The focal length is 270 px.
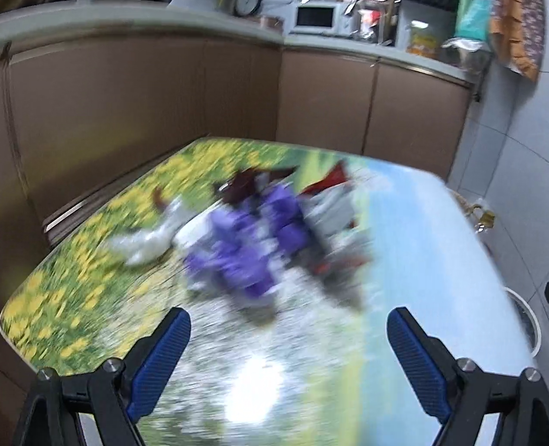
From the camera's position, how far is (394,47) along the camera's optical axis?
1.284 m

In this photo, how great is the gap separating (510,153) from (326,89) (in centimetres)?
85.9

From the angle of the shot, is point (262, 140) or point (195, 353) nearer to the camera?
point (195, 353)

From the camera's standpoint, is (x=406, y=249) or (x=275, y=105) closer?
(x=406, y=249)

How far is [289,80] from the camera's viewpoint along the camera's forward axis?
1161 mm

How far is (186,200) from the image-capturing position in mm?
376

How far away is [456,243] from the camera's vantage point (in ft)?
1.036

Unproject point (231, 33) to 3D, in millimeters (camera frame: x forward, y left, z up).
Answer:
(687, 147, 609)

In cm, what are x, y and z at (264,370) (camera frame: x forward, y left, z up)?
(17.3, 0.8, -10.7)

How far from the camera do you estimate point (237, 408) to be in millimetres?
147

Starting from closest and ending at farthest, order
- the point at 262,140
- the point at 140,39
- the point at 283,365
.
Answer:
the point at 283,365 < the point at 140,39 < the point at 262,140

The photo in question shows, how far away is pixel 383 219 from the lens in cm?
35.5

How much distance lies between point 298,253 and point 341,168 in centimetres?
12.2

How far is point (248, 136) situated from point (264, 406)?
1041 millimetres

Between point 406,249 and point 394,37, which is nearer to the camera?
point 406,249

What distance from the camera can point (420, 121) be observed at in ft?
3.355

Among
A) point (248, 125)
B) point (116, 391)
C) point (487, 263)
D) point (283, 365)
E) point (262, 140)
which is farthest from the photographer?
point (262, 140)

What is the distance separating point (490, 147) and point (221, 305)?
1153mm

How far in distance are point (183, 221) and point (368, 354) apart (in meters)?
0.230

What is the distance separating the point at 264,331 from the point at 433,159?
1231mm

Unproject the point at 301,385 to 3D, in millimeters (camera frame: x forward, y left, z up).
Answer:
(164, -18, -116)

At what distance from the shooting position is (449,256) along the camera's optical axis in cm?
29.1

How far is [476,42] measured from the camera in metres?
0.578
